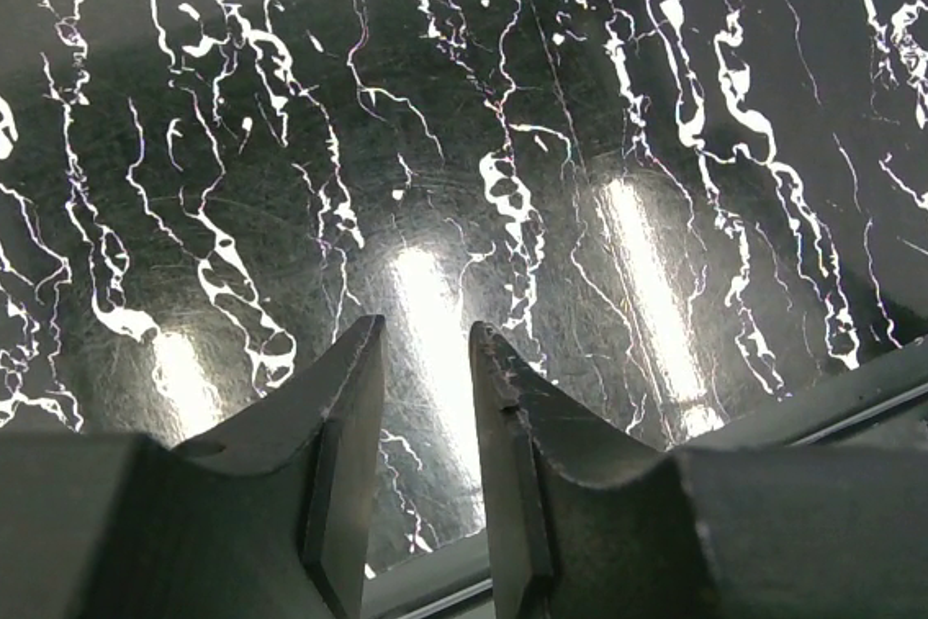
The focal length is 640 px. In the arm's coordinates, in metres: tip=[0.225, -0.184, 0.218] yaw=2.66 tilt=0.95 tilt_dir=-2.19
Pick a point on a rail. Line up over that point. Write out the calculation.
Rail: pixel (827, 397)
Going straight down, the gripper lands at: (358, 315)
Offset right in the image: about 0.301 m
Offset up in the image: about -0.050 m
Image right, in the arm's axes = (cos(yaw), sin(yaw)) = (cos(2.66), sin(2.66)) = (-0.886, 0.463)
Image up, in the arm's axes = (-sin(yaw), cos(yaw)) = (-0.463, -0.886)
Move = offset right * image right + offset up * image up = 0.301 * (-0.886, 0.463) + (-0.050) * (-0.463, -0.886) = (-0.244, 0.184) m
Goal = tip + move = (0.225, -0.184) + (-0.244, 0.184) = (-0.019, 0.000) m
Distance to move = sqrt((-0.244)^2 + 0.184^2) = 0.306 m
Lined up already (within 0.02 m)? 0.306 >= 0.02, so no
